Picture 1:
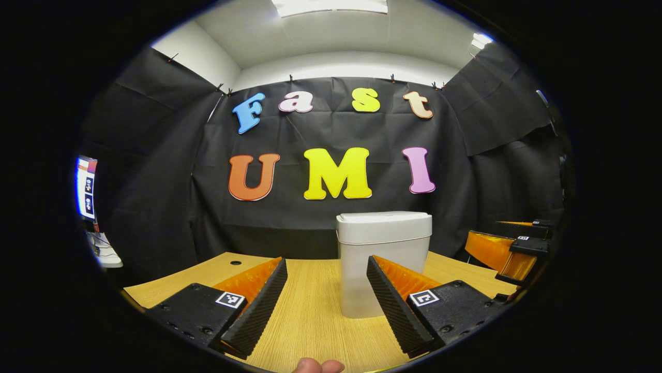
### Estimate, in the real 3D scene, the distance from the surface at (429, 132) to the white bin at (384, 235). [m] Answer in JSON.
{"result_m": 0.913}

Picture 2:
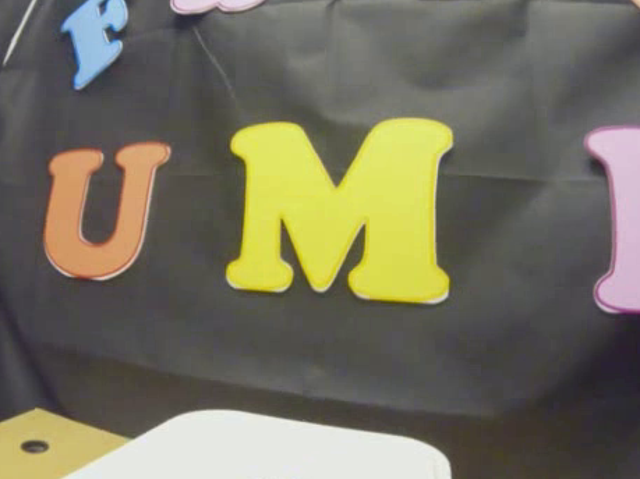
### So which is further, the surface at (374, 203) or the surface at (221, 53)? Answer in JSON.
{"result": "surface at (221, 53)"}

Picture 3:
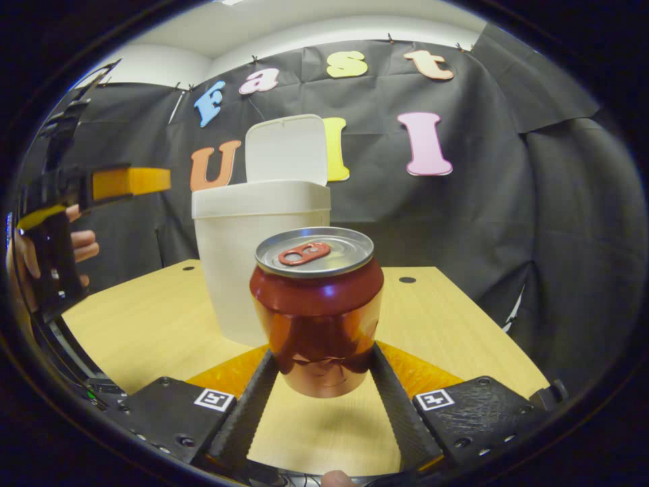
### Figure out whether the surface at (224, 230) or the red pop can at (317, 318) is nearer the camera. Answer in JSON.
{"result": "red pop can at (317, 318)"}

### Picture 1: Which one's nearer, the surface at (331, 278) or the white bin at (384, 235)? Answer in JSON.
{"result": "white bin at (384, 235)"}

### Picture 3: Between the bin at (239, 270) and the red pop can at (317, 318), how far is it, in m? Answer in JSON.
{"result_m": 0.258}

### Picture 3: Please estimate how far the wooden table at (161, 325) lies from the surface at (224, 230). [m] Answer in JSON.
{"result_m": 0.343}

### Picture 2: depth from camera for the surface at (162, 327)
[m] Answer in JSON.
{"result_m": 0.740}

